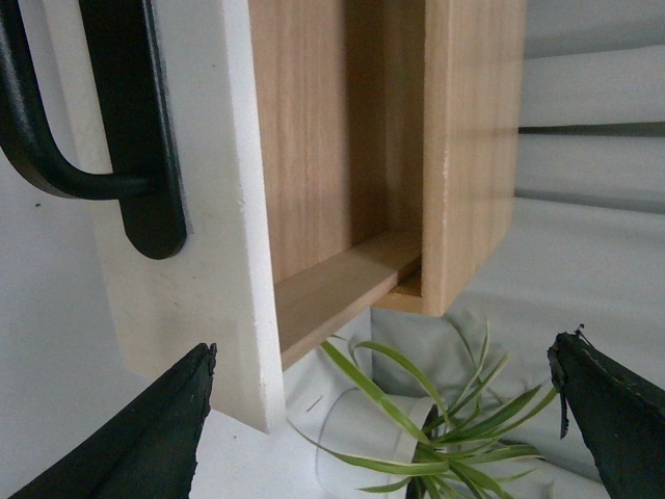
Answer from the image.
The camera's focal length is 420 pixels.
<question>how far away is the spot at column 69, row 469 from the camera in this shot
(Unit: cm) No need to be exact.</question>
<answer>6</answer>
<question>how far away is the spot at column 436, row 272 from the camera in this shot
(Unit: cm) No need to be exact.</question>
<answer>21</answer>
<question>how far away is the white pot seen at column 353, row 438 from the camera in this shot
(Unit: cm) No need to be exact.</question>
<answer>52</answer>
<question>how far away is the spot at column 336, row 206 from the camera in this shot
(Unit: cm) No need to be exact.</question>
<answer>27</answer>
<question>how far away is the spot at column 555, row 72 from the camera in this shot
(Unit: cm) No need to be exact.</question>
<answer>41</answer>
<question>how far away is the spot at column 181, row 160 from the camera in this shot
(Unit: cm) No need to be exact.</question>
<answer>11</answer>
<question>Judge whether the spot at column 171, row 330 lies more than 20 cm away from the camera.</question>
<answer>No.</answer>
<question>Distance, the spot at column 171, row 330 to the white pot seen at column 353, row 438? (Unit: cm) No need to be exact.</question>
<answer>44</answer>
